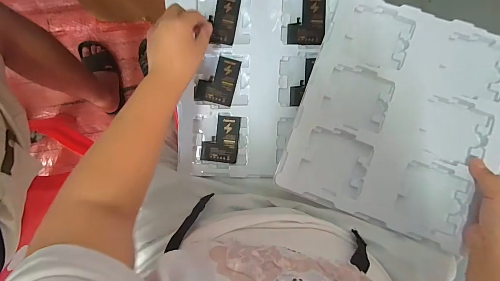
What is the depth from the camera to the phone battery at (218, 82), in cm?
47.9
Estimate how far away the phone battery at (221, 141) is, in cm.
48.2
